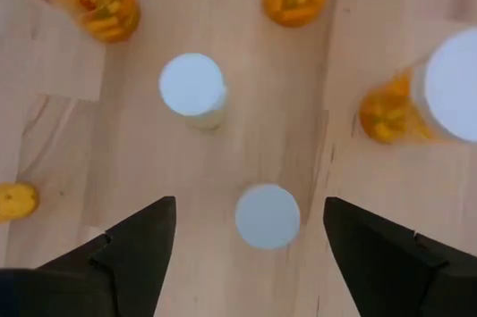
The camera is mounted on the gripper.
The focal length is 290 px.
Question: If the round white cap @ 267,206 marks the destination, how far should the bottle @ 293,10 travel left/right, up/down and forward/back as the camera sees it? Answer in centimeters.
Answer: 2.2 cm left, 10.5 cm down, 5.2 cm back

Question: Is the measured width of the round white cap @ 267,206 below 1 cm? (yes/no)
Answer: no

